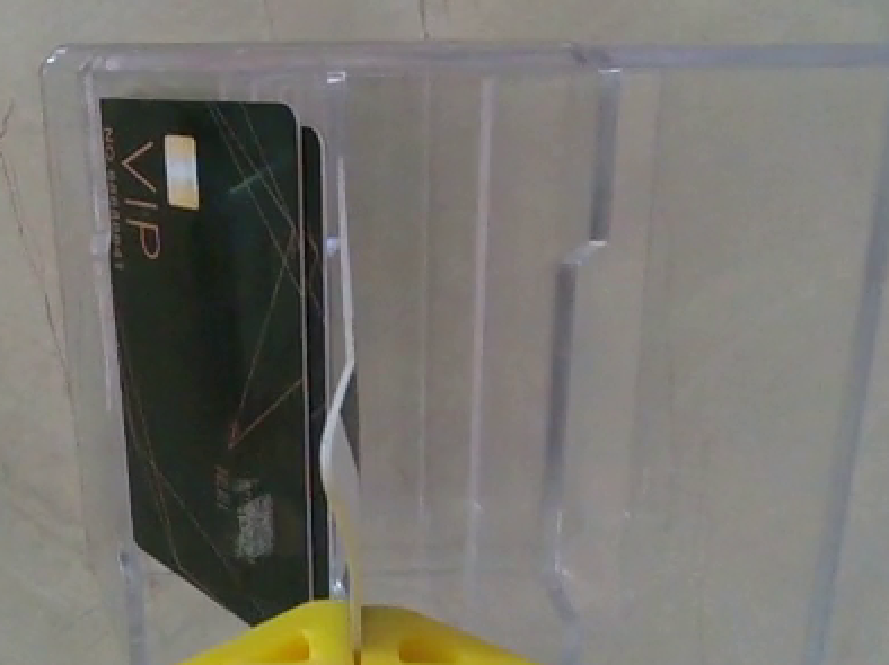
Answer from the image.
Query: I'd like the real length of the dark card located at (215, 213), please.
Result: 7.8 cm.
